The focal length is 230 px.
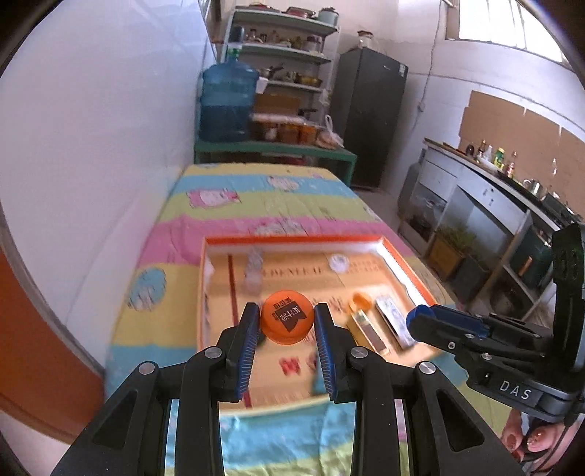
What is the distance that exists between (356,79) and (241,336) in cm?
219.6

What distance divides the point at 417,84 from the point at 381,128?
0.716 m

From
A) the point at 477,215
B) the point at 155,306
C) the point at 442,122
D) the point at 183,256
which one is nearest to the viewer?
the point at 155,306

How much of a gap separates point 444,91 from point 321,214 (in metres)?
2.130

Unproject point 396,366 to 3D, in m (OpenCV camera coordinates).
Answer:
(0.042, 0.044, 0.071)

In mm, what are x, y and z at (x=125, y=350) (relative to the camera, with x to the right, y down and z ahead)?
(-171, 106, 175)

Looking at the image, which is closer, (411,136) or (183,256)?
(183,256)

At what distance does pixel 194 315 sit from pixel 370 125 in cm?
223.6

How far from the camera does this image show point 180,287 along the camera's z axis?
0.261 meters

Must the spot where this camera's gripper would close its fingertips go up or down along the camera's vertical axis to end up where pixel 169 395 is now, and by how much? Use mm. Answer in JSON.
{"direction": "down", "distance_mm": 18}

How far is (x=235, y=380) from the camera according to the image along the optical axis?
0.068 metres

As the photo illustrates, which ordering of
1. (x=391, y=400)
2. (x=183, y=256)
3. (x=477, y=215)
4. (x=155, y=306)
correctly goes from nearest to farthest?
(x=391, y=400) → (x=155, y=306) → (x=183, y=256) → (x=477, y=215)

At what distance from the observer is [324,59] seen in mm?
1533

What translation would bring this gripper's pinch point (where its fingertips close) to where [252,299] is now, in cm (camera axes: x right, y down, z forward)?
(-4.2, 2.3, 12.7)

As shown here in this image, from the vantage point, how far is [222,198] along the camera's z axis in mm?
476

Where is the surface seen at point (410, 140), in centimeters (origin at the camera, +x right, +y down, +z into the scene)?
(126.0, -113.7, 187.5)

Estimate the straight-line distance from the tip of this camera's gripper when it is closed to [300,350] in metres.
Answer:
0.114

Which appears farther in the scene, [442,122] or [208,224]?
[442,122]

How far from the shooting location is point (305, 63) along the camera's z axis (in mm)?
1731

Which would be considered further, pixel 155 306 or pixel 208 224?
pixel 208 224

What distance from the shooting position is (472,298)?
0.976 meters

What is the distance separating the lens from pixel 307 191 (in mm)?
573

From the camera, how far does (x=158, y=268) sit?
0.278 m

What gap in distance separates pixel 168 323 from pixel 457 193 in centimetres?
152.9

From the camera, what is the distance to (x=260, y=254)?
0.997ft

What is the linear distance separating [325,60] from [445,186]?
1605 millimetres

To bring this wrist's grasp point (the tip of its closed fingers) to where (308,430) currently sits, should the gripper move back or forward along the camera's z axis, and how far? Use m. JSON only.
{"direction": "forward", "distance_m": 0.023}
